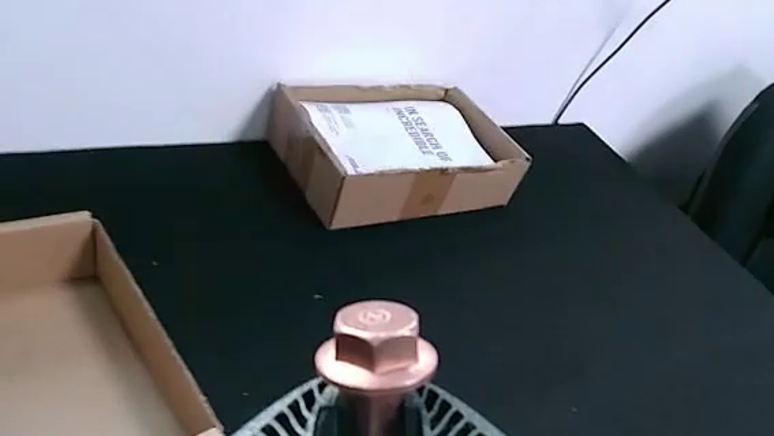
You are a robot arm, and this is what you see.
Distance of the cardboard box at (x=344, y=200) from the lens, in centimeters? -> 43.8 centimeters.
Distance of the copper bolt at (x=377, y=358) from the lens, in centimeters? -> 11.3 centimeters.
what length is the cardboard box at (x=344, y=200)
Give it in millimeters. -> 210 millimeters.
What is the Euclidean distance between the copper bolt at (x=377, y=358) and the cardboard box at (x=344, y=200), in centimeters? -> 33.6 centimeters.
